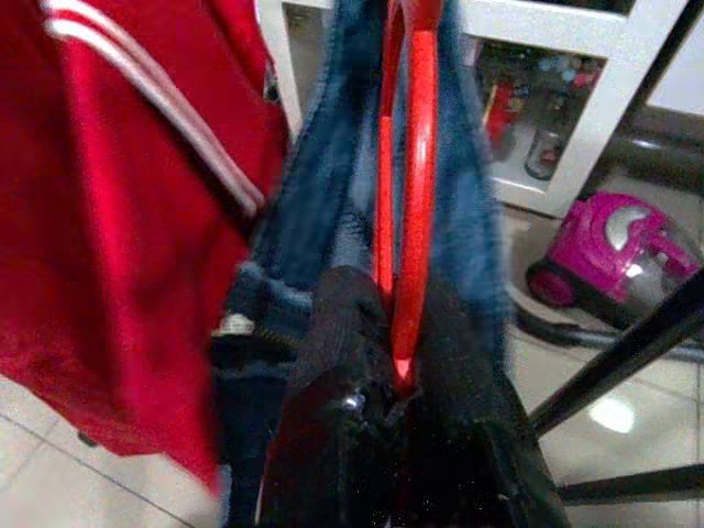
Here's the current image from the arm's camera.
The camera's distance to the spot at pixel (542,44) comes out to 0.751 meters.
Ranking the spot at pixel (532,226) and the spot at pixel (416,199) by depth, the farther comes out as the spot at pixel (532,226).
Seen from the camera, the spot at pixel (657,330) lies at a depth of 0.253 meters.
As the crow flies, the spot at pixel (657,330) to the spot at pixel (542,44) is 0.658 meters.
